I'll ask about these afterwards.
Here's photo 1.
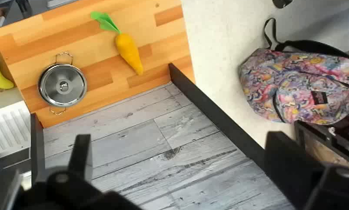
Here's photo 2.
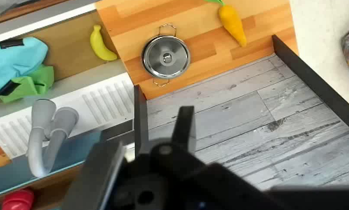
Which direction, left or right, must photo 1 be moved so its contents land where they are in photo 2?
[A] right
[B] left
A
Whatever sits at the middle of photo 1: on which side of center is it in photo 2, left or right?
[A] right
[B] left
A
